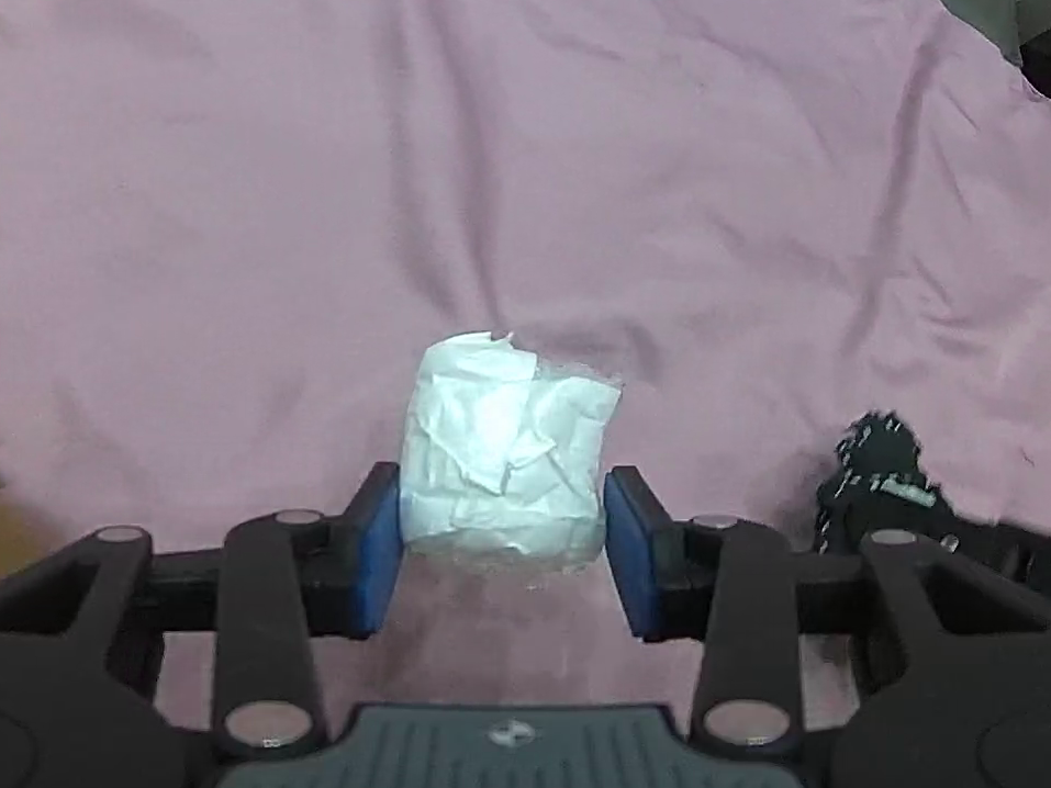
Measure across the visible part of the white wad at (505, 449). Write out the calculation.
Physical span ≈ 3.5 cm
Opposite edges: (402, 437), (601, 461)
Apparent span = √((601 − 402)² + (461 − 437)²) = 200 px
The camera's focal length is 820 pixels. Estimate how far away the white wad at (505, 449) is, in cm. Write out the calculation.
Depth = focal length × physical span ÷ apparent span = 820 × 3.5 ÷ 200 = 14.3 cm
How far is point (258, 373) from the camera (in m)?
0.235
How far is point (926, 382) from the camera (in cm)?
27.9
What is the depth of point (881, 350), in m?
0.281
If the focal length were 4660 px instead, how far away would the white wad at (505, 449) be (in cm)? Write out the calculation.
Depth = focal length × physical span ÷ apparent span = 4660 × 3.5 ÷ 200 = 81.5 cm
